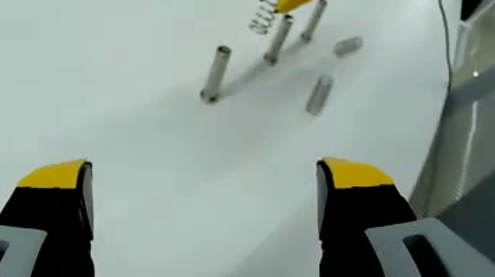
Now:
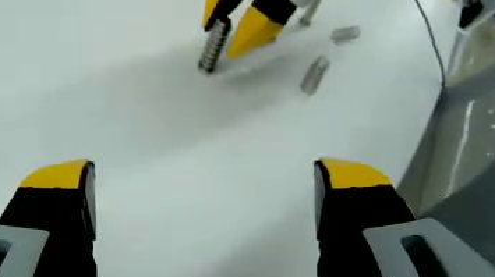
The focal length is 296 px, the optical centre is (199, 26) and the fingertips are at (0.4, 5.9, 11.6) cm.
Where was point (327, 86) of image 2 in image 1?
[333, 103]
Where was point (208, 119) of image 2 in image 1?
[215, 148]
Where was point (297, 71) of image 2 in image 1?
[302, 91]
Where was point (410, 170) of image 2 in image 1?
[420, 180]
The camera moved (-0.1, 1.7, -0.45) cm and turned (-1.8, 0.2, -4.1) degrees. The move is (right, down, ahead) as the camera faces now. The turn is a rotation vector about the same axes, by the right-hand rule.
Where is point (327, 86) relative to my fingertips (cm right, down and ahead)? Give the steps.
Same point in image 1: (333, 103)
Lens distortion: too large to triangulate
Estimated depth ≈ 29.1 cm
Right of the camera ≈ 13.6 cm
Down from the camera ≈ 6.4 cm
Offset = (right, down, depth) - fingertips = (13.6, 6.4, 29.1) - (0.4, 5.9, 11.6) = (13.2, 0.5, 17.5) cm
Between the fingers? no
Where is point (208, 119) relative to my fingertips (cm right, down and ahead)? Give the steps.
Same point in image 1: (215, 148)
Lens distortion: too large to triangulate
Estimated depth ≈ 22.7 cm
Right of the camera ≈ 0.7 cm
Down from the camera ≈ 7.4 cm
Offset = (right, down, depth) - fingertips = (0.7, 7.4, 22.7) - (0.4, 5.9, 11.6) = (0.3, 1.5, 11.1) cm
Between the fingers? no
